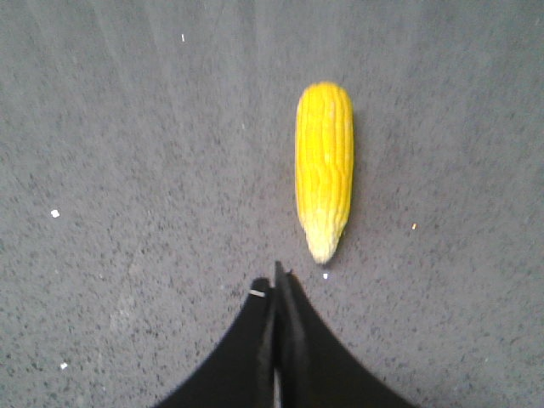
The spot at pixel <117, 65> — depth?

The spot at pixel <117, 65> has a depth from the camera of 49.2 centimeters.

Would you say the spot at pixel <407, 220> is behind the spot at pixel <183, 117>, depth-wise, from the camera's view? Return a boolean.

False

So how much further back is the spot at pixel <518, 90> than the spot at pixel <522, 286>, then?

Measured from the camera, the spot at pixel <518, 90> sits behind the spot at pixel <522, 286> by 14.5 centimeters.

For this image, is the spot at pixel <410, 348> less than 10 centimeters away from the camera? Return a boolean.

False

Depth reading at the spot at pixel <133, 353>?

In this image, the depth of the spot at pixel <133, 353> is roughly 27.9 centimeters.

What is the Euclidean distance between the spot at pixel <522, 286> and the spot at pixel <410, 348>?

Measured in 3D, the distance from the spot at pixel <522, 286> to the spot at pixel <410, 348> is 10.1 centimeters.

